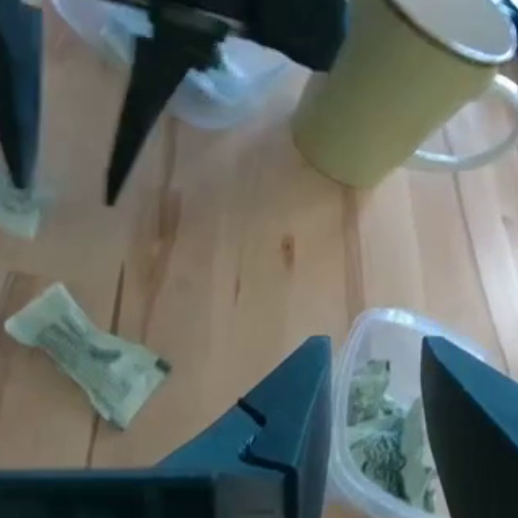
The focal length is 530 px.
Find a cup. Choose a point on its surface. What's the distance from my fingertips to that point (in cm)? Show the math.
Where the fingertips would meet: at (389, 364), depth ≈ 10.9 cm
Cup: at (429, 44), depth ≈ 24.9 cm
Forward = object depth − fingertip depth = 24.9 − 10.9 = 14.0 cm
Right of the fingertips ≈ 3.3 cm
Down from the fingertips ≈ -12.7 cm
Distance = √(forward² + right² + down²) = √(14.0² + 3.3² + (-12.7)²) = 19.2 cm
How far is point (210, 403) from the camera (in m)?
0.231
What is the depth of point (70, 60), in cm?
28.7
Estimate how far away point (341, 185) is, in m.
0.341
